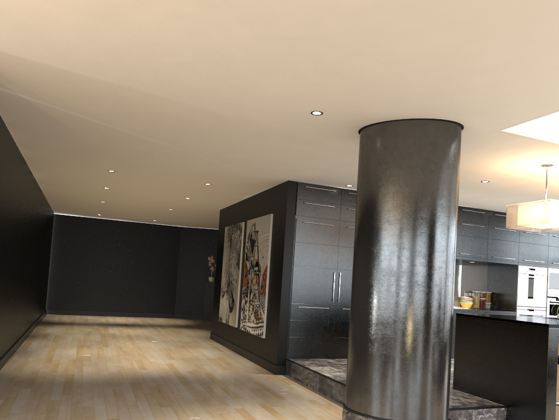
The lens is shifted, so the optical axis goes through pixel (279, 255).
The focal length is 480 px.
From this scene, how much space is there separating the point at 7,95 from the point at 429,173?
3661mm

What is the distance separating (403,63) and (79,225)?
12.1 metres

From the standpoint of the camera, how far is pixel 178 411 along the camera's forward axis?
4.60 meters

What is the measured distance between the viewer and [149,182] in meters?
7.69

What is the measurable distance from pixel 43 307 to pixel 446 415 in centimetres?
1104

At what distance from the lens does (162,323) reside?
12.6 m

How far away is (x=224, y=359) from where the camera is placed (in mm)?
7680

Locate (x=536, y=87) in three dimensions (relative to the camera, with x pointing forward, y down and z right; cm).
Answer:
(330, -116, 176)

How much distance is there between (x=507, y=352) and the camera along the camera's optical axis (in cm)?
477

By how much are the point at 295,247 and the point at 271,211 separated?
0.85 metres

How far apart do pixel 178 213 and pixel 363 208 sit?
25.2 ft

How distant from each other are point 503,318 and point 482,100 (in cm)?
232

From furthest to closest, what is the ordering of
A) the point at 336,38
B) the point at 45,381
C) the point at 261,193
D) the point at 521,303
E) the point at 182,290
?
the point at 182,290 > the point at 521,303 > the point at 261,193 > the point at 45,381 > the point at 336,38

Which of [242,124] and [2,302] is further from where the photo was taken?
[2,302]

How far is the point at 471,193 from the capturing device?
22.8 ft

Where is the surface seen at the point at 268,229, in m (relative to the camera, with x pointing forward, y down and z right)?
(7.35, -0.40, -0.17)

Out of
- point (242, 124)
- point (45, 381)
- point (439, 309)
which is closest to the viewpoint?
point (439, 309)

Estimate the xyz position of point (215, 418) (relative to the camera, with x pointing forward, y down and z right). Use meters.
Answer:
(4.45, 1.50, -0.59)

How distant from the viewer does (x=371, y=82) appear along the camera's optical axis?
341cm

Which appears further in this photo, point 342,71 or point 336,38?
point 342,71

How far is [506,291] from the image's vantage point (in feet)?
28.3

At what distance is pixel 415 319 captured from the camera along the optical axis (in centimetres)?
396

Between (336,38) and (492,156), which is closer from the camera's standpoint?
(336,38)
